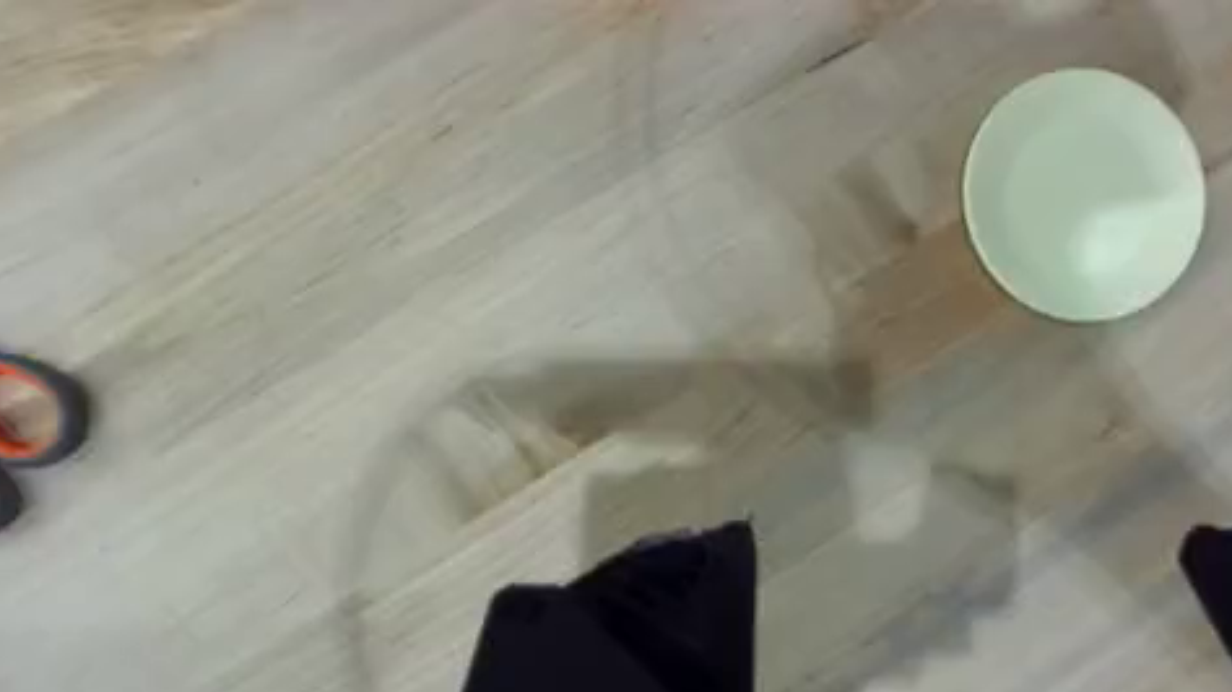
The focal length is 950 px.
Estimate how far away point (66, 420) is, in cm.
37.9
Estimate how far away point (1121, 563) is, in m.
0.442
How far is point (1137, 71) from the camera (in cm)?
44.2
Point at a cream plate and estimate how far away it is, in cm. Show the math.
Pixel: (1085, 193)
Opposite edges: (1082, 68), (1082, 321)
Apparent span = 321 − 68 = 253 px
Real span ≈ 11.7 cm
Depth = focal length × real span / apparent span = 950 × 11.7 / 253 = 43.9 cm
